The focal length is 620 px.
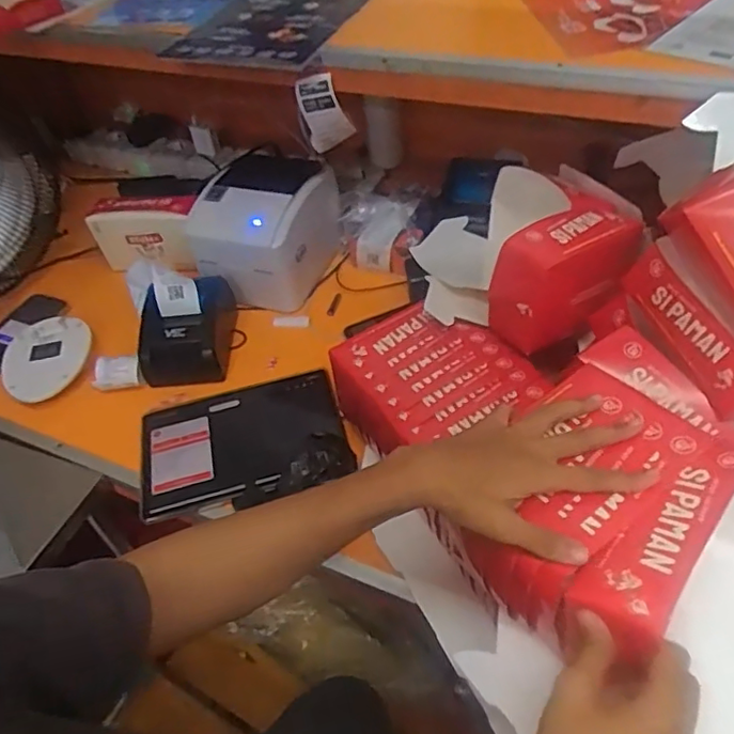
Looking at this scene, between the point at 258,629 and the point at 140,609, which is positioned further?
the point at 258,629

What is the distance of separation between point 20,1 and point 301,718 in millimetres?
1149

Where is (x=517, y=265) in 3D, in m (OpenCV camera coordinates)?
(0.156, -0.105, 0.632)

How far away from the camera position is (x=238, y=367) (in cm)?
87.3

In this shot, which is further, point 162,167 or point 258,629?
point 162,167

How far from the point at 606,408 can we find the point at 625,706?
21.0 centimetres

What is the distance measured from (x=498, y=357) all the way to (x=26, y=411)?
0.653 m

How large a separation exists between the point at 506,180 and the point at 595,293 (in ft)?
0.798

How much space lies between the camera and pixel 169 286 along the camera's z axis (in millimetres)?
865

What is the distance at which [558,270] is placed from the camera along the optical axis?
0.609m

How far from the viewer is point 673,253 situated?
58.3cm

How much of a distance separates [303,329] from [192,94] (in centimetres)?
59.5

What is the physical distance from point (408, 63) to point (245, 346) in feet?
1.445

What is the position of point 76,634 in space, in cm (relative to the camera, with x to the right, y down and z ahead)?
(-17.4, 16.0, 37.8)

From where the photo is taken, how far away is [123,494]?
2.620 feet

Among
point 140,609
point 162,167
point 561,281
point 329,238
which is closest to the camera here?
point 140,609

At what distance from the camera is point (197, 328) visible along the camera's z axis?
84.5 cm

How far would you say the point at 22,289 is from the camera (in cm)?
106.1

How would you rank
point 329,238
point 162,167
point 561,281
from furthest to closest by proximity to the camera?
point 162,167 → point 329,238 → point 561,281

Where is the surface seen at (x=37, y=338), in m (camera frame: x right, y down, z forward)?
(-0.498, -0.044, 0.940)

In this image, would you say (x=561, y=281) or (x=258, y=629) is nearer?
(x=561, y=281)

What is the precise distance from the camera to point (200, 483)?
744 mm

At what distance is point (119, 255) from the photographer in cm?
103.1
